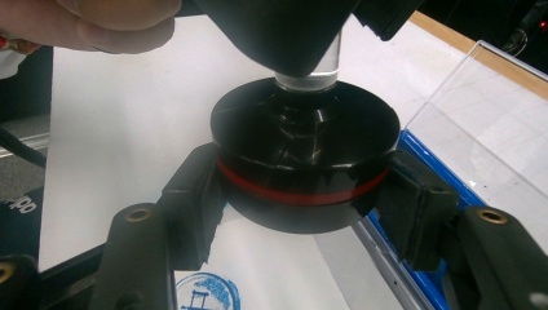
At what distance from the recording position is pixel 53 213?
0.617 ft

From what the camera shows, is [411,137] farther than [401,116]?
No

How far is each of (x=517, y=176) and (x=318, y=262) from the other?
0.643ft

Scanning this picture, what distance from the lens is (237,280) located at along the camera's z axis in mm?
166

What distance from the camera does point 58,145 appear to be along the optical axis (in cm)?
22.8

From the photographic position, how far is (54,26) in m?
0.113

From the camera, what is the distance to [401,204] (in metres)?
0.081

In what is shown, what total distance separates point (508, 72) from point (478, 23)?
147.3 cm

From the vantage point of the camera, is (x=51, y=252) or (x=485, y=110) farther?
(x=485, y=110)

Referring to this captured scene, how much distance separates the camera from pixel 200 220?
73mm

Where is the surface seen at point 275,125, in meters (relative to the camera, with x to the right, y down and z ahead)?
(0.001, -0.008, 0.080)

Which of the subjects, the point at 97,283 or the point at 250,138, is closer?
the point at 97,283

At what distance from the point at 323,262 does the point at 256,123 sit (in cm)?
12.8

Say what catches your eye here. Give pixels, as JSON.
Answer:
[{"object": "red ring", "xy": [297, 198]}]

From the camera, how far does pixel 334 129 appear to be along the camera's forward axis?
78 mm

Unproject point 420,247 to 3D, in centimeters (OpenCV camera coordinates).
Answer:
(3.9, 2.5, 7.5)

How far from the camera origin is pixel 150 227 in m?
0.064

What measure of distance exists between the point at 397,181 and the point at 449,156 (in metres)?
0.205
